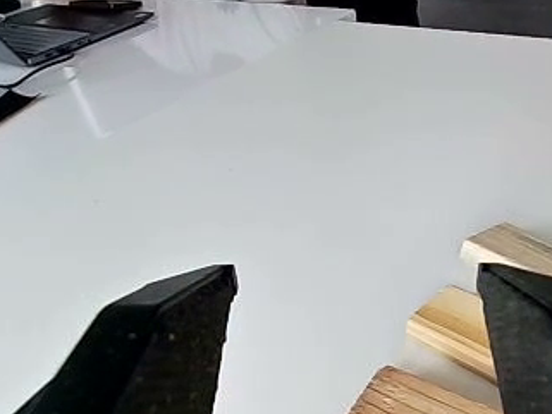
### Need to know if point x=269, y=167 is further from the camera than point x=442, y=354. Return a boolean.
True

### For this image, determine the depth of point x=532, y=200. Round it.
35 cm

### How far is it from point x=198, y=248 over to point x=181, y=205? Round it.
6 cm

